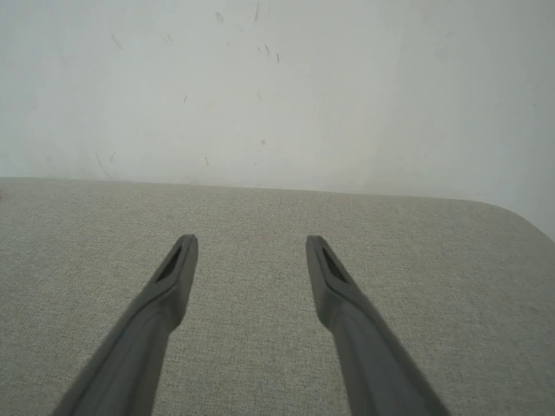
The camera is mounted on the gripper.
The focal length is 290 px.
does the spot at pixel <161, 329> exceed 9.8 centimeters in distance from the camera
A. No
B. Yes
A
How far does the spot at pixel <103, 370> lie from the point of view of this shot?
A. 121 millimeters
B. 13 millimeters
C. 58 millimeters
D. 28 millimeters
C
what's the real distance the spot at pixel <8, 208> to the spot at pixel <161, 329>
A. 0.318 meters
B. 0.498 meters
B
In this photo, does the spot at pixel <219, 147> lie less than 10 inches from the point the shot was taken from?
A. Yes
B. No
B
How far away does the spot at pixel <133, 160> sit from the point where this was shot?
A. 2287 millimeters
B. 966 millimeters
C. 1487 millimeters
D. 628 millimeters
D
